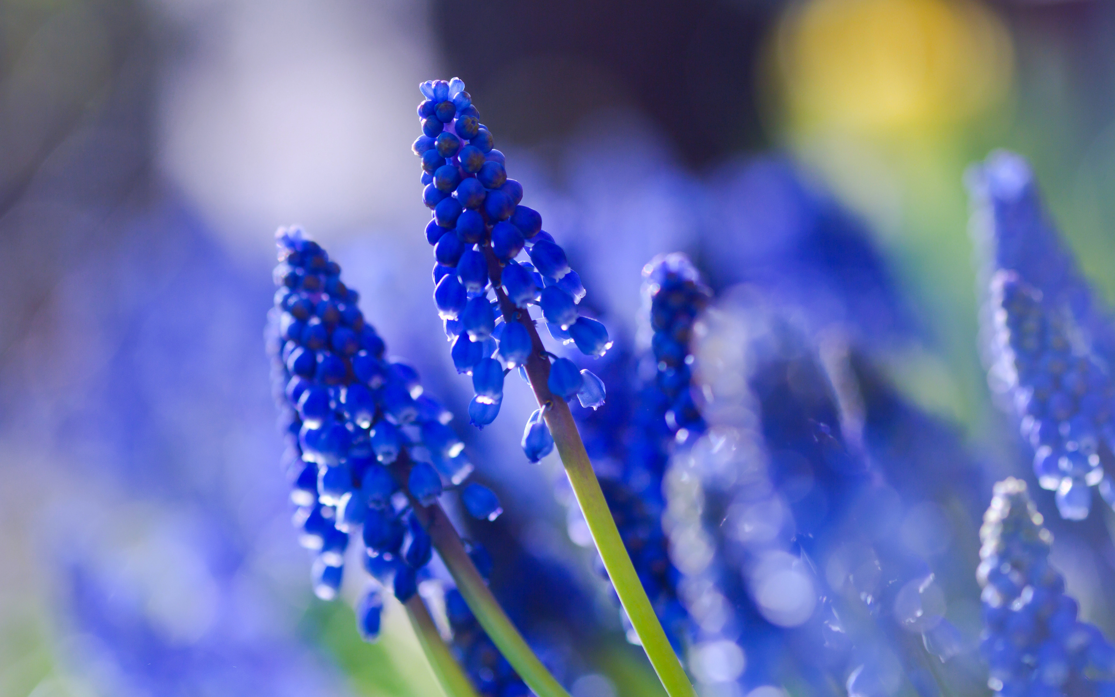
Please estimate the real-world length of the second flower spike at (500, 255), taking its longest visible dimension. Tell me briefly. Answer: 4.8 cm end to end.
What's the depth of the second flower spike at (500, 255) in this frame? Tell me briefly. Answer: The second flower spike at (500, 255) sits about 14.9 cm away.
